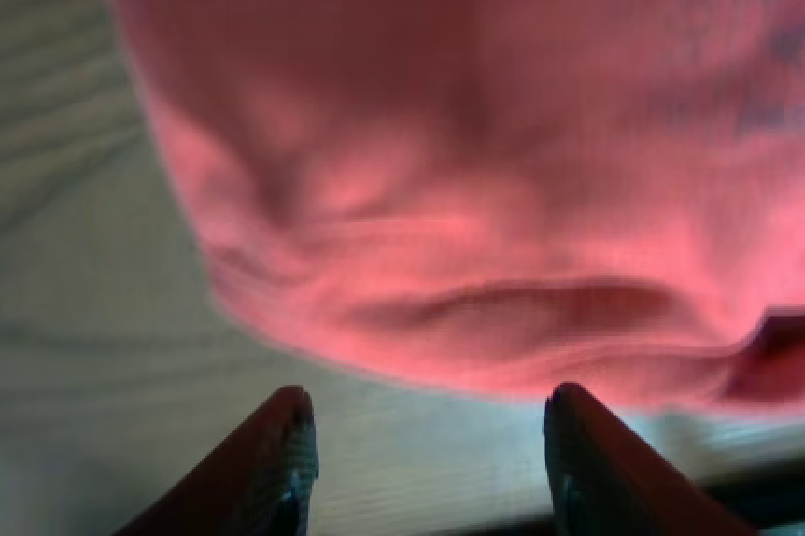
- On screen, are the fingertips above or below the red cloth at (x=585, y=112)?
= below
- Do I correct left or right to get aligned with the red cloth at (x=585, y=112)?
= right
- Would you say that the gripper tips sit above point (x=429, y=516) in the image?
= yes
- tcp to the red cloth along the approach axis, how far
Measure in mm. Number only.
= 69
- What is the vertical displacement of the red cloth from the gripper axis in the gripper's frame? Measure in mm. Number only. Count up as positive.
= +27
